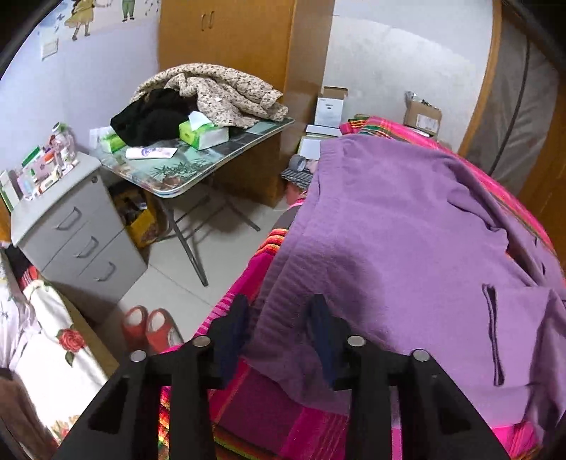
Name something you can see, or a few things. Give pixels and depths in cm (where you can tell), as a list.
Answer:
- wooden wardrobe [244,46]
- green tissue pack [203,133]: 48.3 cm
- folding table [198,173]: 43.6 cm
- speckled blanket [219,92]
- grey drawer cabinet [81,234]
- black garment [152,117]: 47.1 cm

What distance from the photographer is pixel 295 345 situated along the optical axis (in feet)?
0.357

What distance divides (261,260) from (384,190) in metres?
0.140

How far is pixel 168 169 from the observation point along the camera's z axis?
444 mm

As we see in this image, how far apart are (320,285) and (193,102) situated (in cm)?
68.4

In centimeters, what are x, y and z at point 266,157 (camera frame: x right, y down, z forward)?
(-7.1, -41.7, 101.5)

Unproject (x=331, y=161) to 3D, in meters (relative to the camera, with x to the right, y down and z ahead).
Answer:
(0.054, -0.088, 0.221)

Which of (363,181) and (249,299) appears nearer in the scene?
(249,299)

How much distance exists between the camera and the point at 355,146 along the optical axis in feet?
0.792

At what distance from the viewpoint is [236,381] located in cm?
9.7

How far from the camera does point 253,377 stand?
0.325ft

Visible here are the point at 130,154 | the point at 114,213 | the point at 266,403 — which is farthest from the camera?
the point at 114,213

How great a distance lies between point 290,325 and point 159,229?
41.69 inches

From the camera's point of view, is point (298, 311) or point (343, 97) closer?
point (298, 311)

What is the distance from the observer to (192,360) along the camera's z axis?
0.211ft

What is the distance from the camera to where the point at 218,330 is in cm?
8.6

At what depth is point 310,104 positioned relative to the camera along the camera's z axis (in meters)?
1.076

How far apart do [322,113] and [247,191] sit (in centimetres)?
64.5
